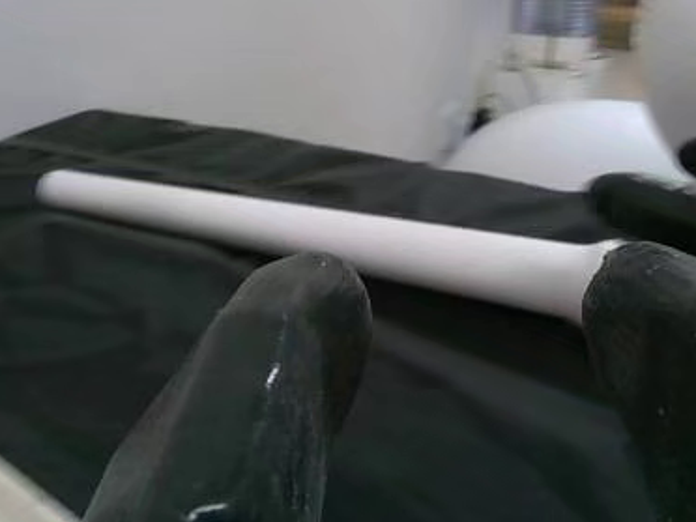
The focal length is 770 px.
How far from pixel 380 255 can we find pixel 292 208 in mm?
63

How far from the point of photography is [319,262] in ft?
0.315

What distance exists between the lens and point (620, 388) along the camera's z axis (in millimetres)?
91

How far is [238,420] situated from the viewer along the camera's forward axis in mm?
64

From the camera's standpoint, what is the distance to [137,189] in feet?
1.447

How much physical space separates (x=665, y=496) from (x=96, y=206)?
0.422 metres

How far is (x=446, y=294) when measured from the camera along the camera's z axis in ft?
1.208

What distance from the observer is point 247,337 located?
0.245ft

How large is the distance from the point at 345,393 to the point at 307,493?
2.4cm

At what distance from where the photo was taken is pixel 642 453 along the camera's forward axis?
84 mm

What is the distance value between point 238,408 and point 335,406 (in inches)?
0.98

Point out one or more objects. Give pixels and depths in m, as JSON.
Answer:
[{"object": "loose leg", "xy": [330, 231], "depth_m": 0.376}]

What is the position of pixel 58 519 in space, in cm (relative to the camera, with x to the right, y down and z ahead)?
(-9.1, 8.2, 25.1)

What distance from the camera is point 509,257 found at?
0.313 m

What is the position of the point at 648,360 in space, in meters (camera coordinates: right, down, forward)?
(0.033, 0.011, 0.081)

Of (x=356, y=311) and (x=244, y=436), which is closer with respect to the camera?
(x=244, y=436)

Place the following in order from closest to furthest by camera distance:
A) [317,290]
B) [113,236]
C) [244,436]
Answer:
[244,436] < [317,290] < [113,236]

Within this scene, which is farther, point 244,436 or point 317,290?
point 317,290
